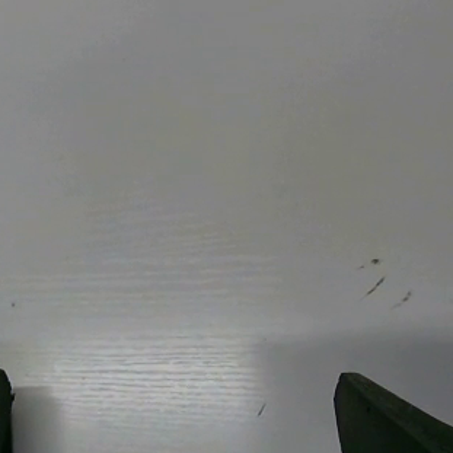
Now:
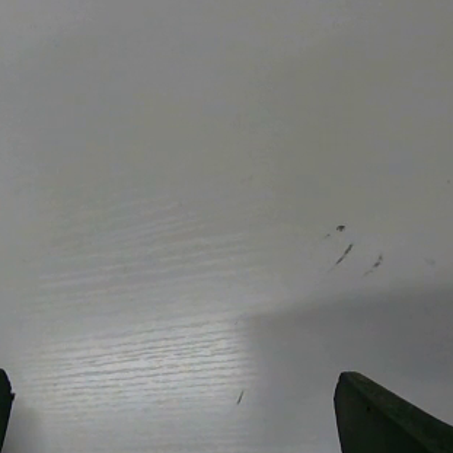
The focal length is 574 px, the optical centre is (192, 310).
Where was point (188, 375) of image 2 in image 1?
[214, 383]
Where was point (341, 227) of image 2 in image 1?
[375, 261]
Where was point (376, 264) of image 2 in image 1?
[405, 298]
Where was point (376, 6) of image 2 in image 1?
[430, 59]
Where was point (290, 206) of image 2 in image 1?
[329, 234]
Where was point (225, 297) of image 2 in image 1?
[257, 313]
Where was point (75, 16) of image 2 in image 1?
[142, 33]
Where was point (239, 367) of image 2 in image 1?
[264, 381]
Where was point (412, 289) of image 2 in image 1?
[437, 325]
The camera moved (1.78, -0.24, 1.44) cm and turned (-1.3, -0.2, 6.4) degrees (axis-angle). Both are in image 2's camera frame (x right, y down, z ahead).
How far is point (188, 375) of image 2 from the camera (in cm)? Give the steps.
Match in image 1: (214, 383)
Lens distortion: small
Without the rotation = (214, 383) rotated by (1.3, 0.2, -6.4) degrees = (223, 367)
Parallax in x = 223 − 188 = 35 px
Pixels from centre = 223 − 192 = 31 px
Depth = (focal length × move right − pixels from centre × move ahead) / parallax = (574 × 1.78 − 31 × 1.44) / 35 = (1021.72 − 44.64) / 35 = 977.08 / 35 = 27.9 cm
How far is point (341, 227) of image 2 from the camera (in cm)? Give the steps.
Match in image 1: (375, 261)
Lens distortion: small
Without the rotation = (375, 261) rotated by (1.3, 0.2, -6.4) degrees = (370, 228)
Parallax in x = 370 − 341 = 29 px
Pixels from centre = 370 − 192 = 178 px
Depth = (focal length × move right − pixels from centre × move ahead) / parallax = (574 × 1.78 − 178 × 1.44) / 29 = (1021.72 − 256.32) / 29 = 765.4 / 29 = 26.4 cm
